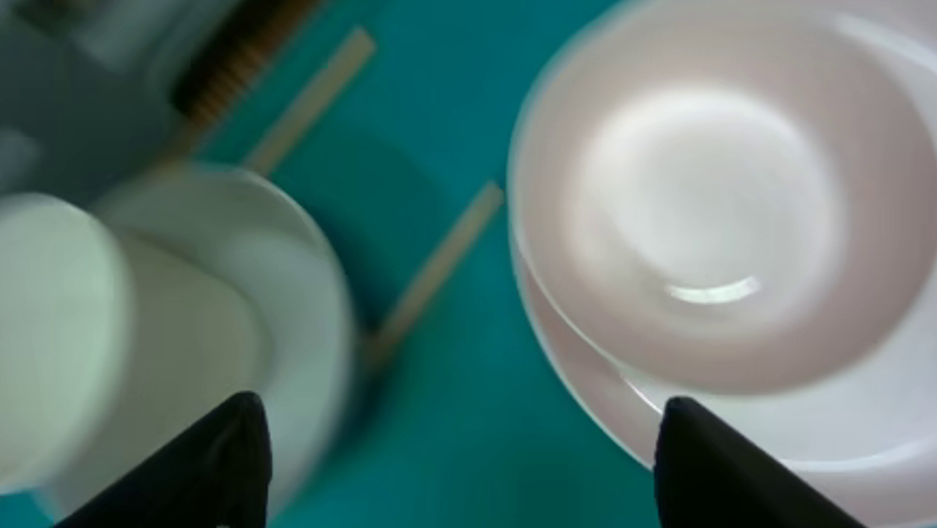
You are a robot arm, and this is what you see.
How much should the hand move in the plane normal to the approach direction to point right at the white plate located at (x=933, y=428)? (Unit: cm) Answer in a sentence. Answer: Shift 14.5 cm to the right and 8.6 cm down.
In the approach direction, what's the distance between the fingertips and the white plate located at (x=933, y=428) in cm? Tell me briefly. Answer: 8.9 cm.
